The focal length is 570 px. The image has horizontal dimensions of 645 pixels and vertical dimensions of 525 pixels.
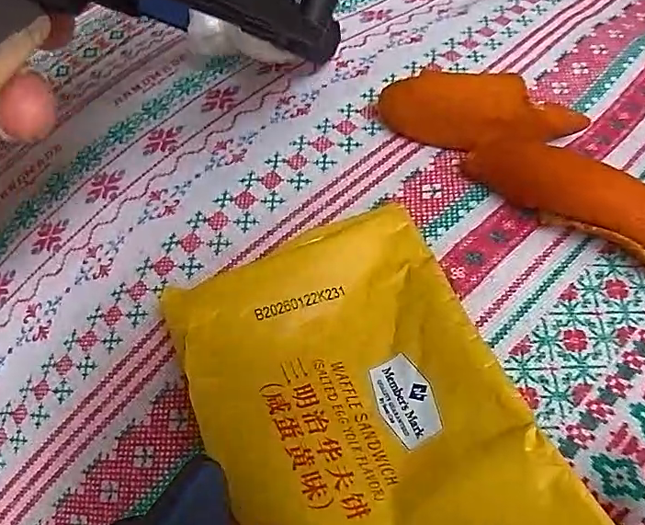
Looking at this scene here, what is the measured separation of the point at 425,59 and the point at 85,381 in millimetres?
170

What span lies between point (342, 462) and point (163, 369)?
0.06 metres

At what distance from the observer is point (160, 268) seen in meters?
0.18

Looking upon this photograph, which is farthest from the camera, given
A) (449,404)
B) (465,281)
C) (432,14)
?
(432,14)

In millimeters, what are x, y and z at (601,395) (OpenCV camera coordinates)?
(70, 34, 127)

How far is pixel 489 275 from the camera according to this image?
15.5cm

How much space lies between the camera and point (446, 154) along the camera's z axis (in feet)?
0.60

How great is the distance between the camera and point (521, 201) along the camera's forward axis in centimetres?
16.3

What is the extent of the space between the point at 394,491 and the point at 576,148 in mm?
131

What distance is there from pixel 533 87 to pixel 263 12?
0.11 meters

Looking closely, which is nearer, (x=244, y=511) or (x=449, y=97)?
(x=244, y=511)

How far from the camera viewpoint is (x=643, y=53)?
7.72 inches

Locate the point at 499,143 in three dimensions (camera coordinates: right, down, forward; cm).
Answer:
(5.3, -3.7, 16.5)

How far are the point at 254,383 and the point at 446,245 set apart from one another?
7.0 centimetres

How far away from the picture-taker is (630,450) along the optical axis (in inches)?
4.61

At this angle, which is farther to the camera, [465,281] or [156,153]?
[156,153]

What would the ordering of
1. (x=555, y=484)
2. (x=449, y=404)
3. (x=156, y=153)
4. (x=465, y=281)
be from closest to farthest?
1. (x=555, y=484)
2. (x=449, y=404)
3. (x=465, y=281)
4. (x=156, y=153)

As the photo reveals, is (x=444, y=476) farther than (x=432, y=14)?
No

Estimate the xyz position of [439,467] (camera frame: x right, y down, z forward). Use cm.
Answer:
(2.5, 4.5, 11.7)

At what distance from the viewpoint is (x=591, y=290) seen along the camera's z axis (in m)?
0.14

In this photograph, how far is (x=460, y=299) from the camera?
0.498 ft

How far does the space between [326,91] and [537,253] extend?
0.11 meters

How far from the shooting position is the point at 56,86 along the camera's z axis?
270 millimetres
